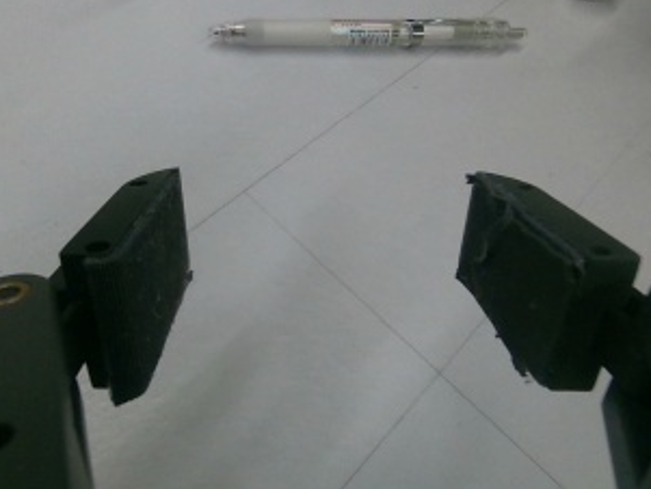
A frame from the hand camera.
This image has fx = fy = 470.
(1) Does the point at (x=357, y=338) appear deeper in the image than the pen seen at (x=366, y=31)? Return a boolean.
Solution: false
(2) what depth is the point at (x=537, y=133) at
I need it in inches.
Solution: 8.2
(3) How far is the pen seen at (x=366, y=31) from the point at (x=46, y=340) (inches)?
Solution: 7.7
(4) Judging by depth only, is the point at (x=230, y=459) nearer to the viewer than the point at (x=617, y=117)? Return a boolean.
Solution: true
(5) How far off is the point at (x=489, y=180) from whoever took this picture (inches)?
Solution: 4.2
